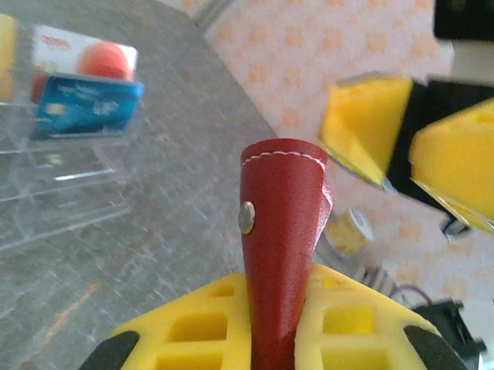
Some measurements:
the blue card depth from viewpoint:
0.271 meters
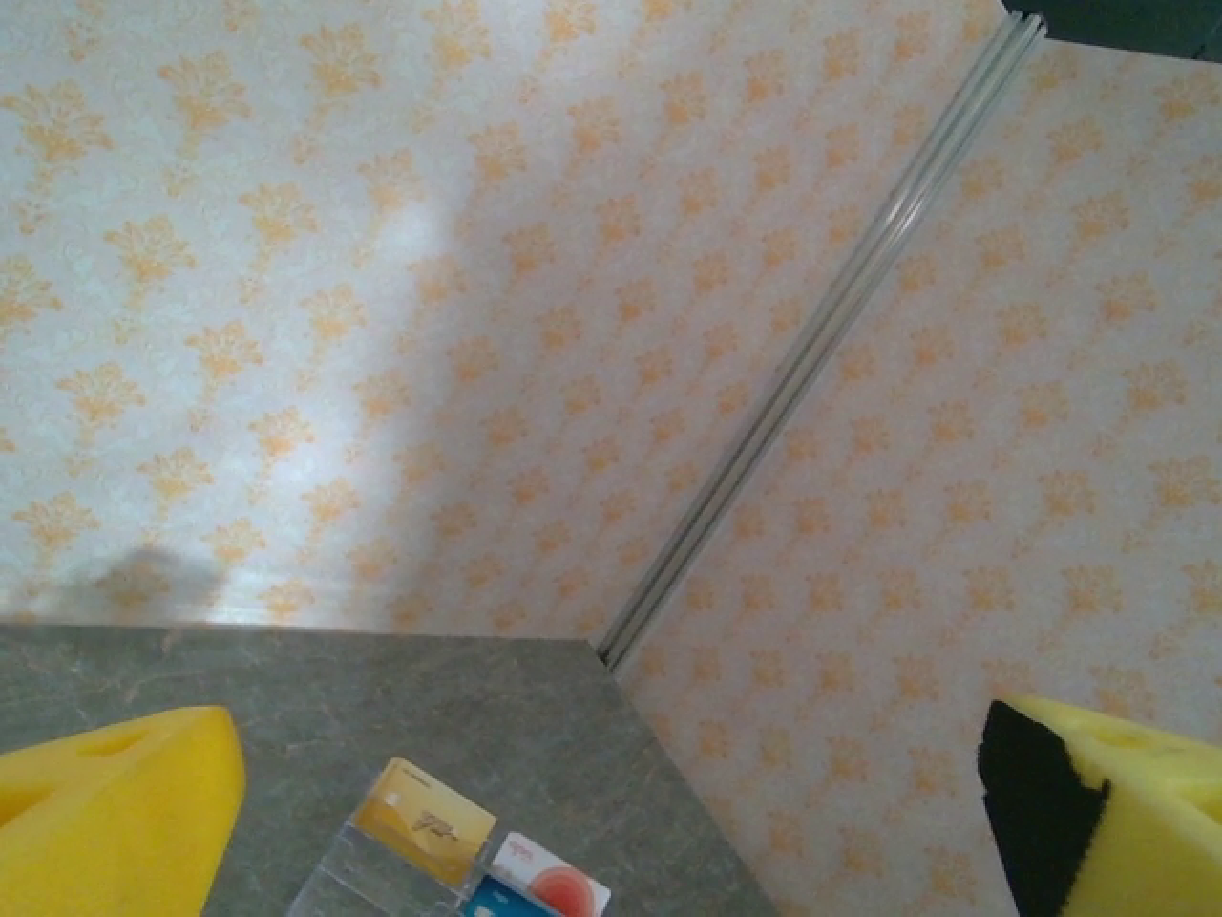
the gold card depth from viewpoint:
0.560 meters
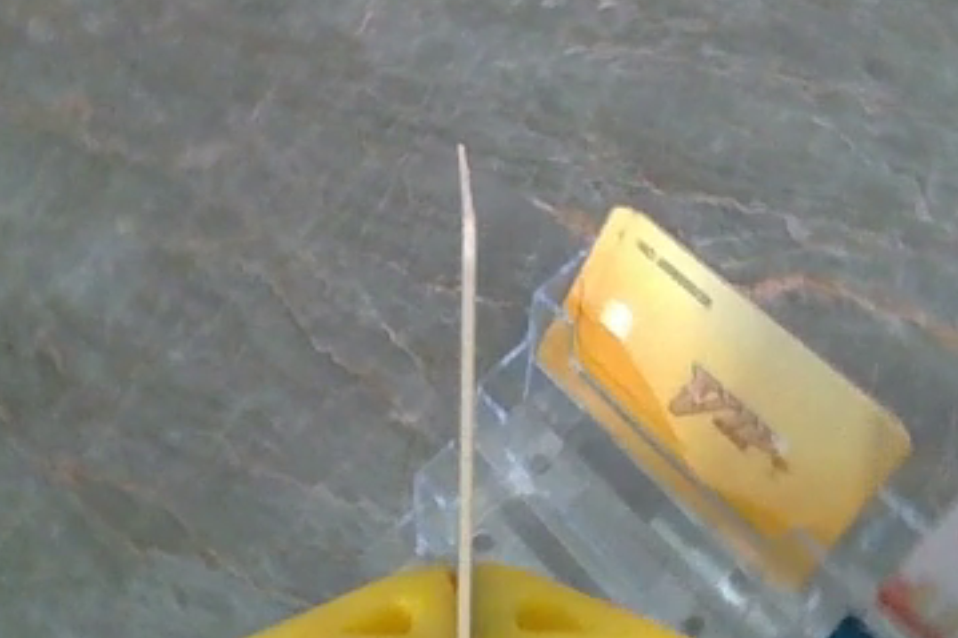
the gold card depth from viewpoint:
0.258 meters
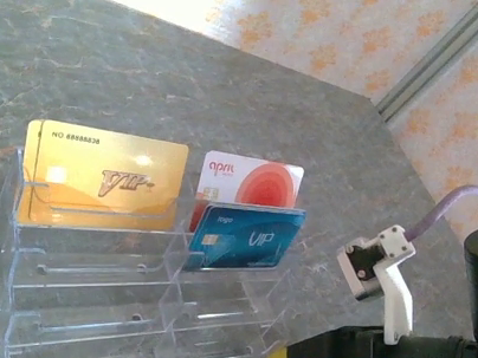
the gold card @ (92,177) depth from viewpoint:
0.258 meters
